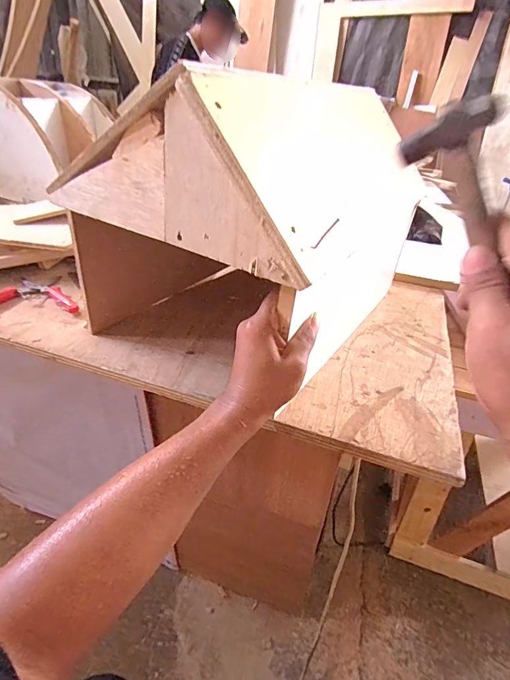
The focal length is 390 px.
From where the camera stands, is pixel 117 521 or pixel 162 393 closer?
pixel 117 521

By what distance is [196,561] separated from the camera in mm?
1025

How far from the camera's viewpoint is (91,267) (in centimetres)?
51.2

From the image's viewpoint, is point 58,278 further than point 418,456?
Yes

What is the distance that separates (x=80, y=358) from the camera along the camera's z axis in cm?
50.7

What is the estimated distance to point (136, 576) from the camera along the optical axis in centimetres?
30.7

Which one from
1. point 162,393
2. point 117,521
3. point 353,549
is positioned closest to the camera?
point 117,521

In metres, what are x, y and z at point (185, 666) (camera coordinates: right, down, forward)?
(-0.149, 0.700, 0.835)

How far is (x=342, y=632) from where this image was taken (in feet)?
2.963

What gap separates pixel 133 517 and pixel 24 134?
1013mm

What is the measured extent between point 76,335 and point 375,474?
40.20 inches

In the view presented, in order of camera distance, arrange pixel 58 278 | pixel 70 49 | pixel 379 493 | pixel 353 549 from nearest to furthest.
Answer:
pixel 58 278
pixel 353 549
pixel 379 493
pixel 70 49

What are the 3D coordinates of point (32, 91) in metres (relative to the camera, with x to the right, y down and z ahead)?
(-0.577, -0.645, 1.011)

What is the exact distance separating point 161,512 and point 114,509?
38mm

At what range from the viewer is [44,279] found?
2.260ft

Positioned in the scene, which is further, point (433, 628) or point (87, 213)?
point (433, 628)

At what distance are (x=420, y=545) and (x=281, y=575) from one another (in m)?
0.369

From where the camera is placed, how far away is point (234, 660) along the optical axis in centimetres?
83.8

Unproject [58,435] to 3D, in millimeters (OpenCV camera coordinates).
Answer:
(-433, 211, 857)

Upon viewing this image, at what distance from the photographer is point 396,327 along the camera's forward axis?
0.641 metres

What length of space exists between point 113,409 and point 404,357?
567 millimetres

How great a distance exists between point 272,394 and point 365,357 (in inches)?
9.25

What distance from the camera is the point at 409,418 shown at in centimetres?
45.3
